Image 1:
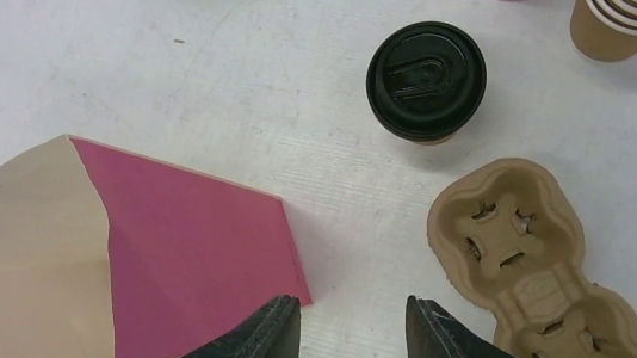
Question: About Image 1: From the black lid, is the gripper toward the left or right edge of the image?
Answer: left

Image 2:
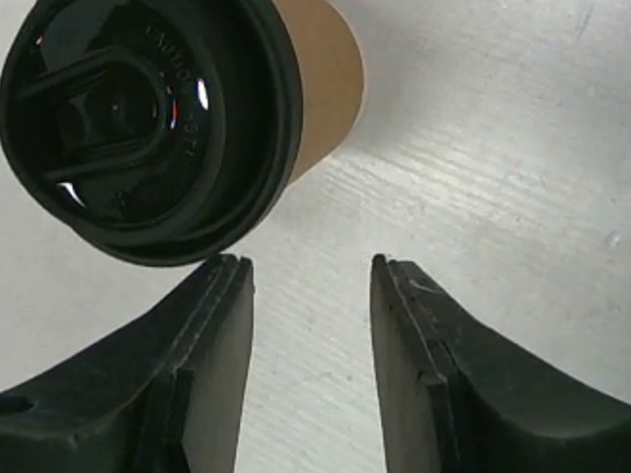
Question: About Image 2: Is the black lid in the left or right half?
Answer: left

